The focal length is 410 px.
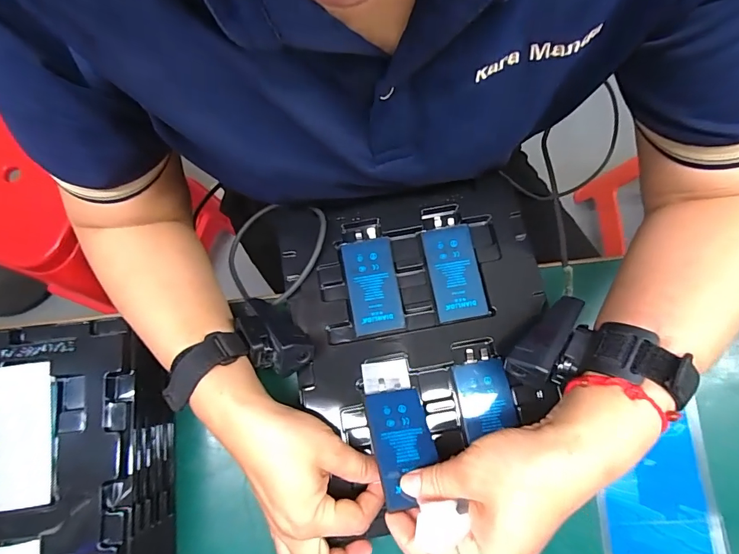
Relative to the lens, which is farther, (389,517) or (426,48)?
(389,517)

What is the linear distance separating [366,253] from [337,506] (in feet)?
0.658

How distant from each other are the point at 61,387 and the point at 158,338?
8.7cm

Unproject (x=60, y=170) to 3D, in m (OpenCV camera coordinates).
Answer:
(-0.211, -0.073, 0.285)

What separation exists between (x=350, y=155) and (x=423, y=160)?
0.169 ft

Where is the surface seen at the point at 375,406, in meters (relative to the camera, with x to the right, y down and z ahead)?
(0.005, 0.099, 0.314)

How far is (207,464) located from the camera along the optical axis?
365mm

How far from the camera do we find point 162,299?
1.027ft

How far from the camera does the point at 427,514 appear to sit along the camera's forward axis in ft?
0.802

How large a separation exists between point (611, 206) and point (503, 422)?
2.794 feet

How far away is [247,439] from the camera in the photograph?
268 millimetres

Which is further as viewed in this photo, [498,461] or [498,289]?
[498,289]

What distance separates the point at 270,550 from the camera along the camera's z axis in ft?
1.122

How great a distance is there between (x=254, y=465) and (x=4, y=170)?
0.795 metres

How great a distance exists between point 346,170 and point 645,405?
9.10 inches

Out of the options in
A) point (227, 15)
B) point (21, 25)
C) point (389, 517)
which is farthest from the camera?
point (389, 517)

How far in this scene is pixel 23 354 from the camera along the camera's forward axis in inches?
12.38

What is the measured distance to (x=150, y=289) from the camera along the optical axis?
31.8 cm

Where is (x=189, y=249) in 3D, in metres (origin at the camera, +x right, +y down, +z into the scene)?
(-0.153, -0.023, 0.352)

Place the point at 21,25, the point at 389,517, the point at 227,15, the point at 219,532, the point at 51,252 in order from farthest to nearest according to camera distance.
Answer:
the point at 51,252 > the point at 219,532 > the point at 389,517 > the point at 21,25 > the point at 227,15

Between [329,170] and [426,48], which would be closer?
[426,48]

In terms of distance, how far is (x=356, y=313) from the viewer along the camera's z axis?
359 millimetres

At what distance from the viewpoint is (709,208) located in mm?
257
